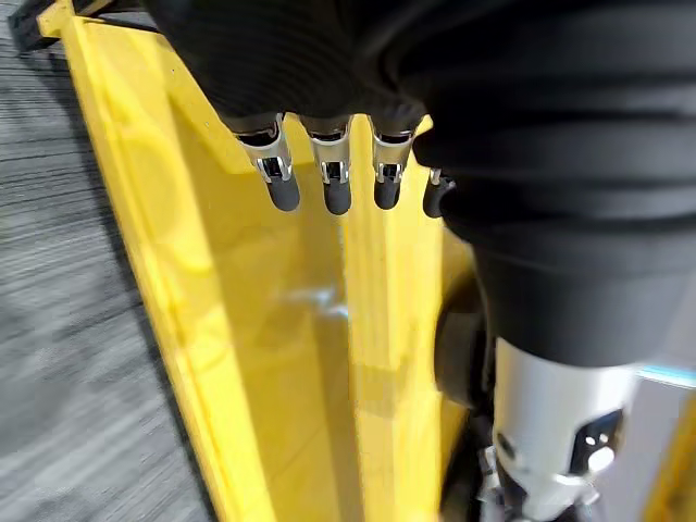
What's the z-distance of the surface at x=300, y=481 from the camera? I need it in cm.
74.8 cm
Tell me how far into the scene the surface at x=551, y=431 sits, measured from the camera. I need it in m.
0.070 m
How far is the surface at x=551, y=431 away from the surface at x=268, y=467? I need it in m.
0.705 m
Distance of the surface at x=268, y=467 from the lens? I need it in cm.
65.8 cm
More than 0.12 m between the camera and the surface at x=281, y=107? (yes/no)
no
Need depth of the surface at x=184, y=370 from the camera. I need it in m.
0.496 m
